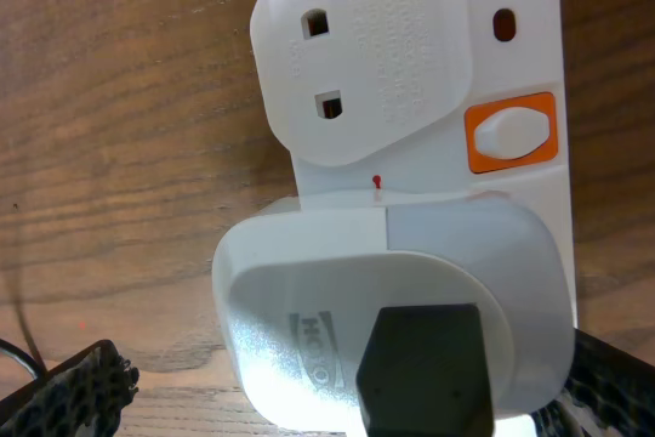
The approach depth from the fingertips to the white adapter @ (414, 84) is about two centimetres.
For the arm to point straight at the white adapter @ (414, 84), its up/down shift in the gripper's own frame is six centimetres up.
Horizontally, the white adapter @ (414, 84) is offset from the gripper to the right.
